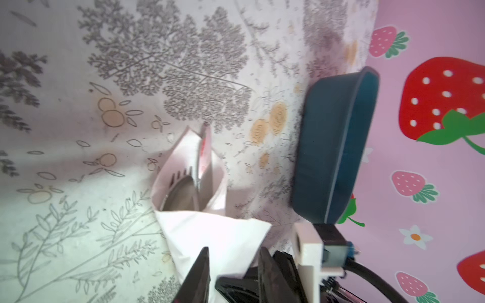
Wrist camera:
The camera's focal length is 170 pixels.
Question: How much do the fingers need to go left or right to get in line with the utensils seen at (182, 183)? Reply in plain English.
Answer: Looks like 4 cm to the left.

Question: How far ahead of your fingertips is the utensils seen at (182, 183), counting only the way the gripper faces? Reply in plain English.
Answer: 6 cm forward.

